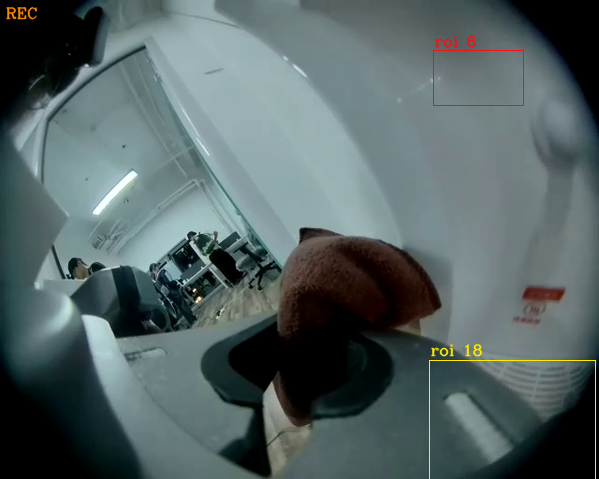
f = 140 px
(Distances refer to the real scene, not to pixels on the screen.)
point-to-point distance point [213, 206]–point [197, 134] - 13 feet
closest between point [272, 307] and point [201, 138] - point [201, 138]
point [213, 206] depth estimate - 12 feet
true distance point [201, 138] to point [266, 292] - 6 feet
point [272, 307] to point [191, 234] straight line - 10 feet
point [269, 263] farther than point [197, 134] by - 6 feet
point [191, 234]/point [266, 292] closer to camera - point [266, 292]
